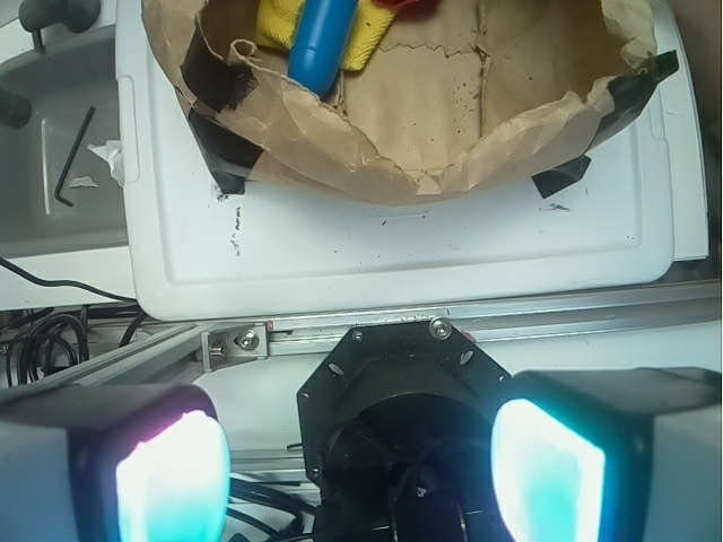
Give me the range from the camera to pixel (x=530, y=207). Report lengths in inches. Number only.
10.4
Range to pixel (x=240, y=204) (inches)? Number only.
10.7
How far from the camera would you say pixel (x=200, y=188) is (inches)? Number only.
10.8
What's the camera's distance to pixel (x=560, y=208) (inches)? Number only.
10.4
Where along the depth axis is pixel (x=259, y=200), counting from the camera (inches)? Number only.
10.7
How much distance lies between pixel (x=560, y=208) and pixel (x=259, y=200), point to point (inches)? Number only.
8.7
